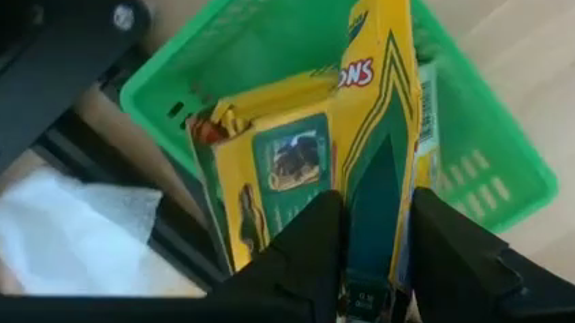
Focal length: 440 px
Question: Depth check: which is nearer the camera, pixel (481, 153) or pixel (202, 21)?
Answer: Pixel (202, 21).

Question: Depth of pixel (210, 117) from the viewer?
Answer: Estimated at 16.5 cm.

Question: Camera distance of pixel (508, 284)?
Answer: About 6.1 cm.

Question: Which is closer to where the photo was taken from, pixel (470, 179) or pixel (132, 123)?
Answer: Pixel (470, 179) is nearer the lens.

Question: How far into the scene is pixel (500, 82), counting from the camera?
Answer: Pixel (500, 82) sits about 21.7 cm away.

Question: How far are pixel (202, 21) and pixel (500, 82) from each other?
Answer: Best guess: 15.3 cm.

